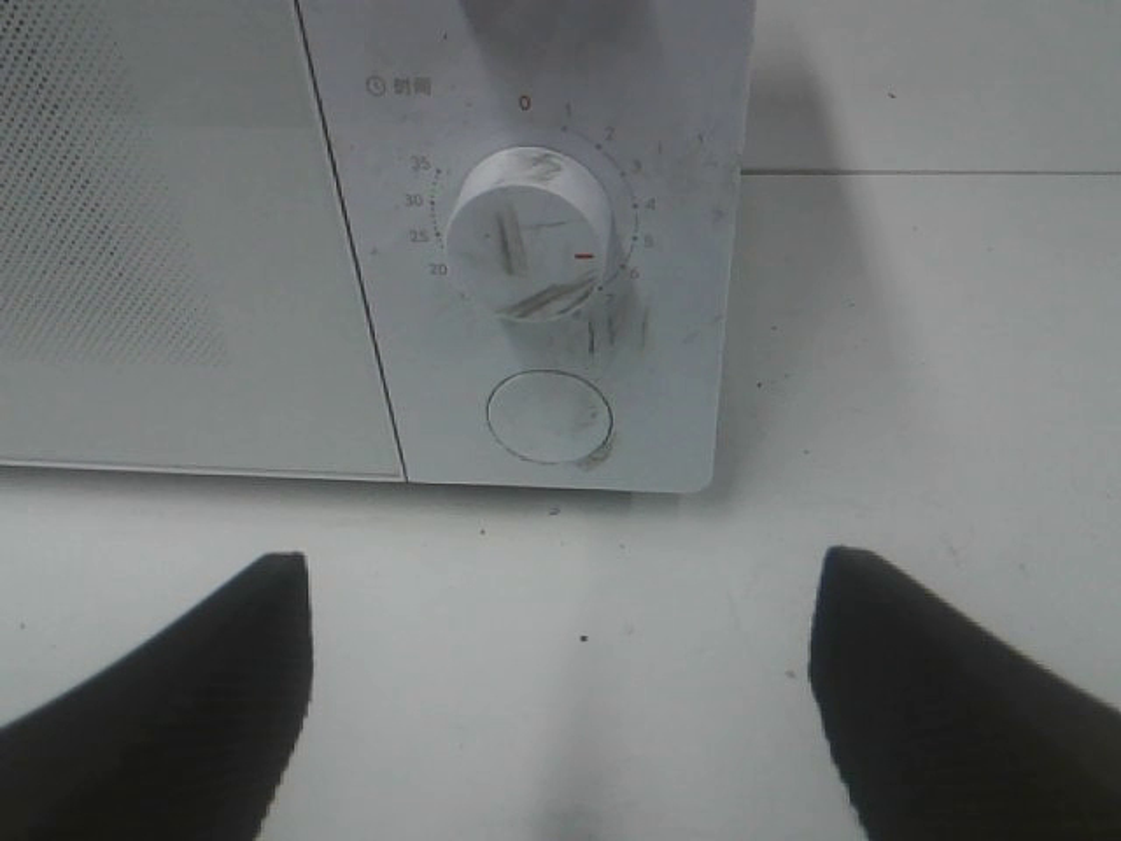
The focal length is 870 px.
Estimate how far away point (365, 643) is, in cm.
24.7
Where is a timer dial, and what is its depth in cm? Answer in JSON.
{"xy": [524, 232], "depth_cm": 19.2}
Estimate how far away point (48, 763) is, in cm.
6.9
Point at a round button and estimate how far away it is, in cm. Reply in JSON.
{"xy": [549, 416], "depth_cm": 24.7}
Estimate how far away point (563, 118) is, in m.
0.192
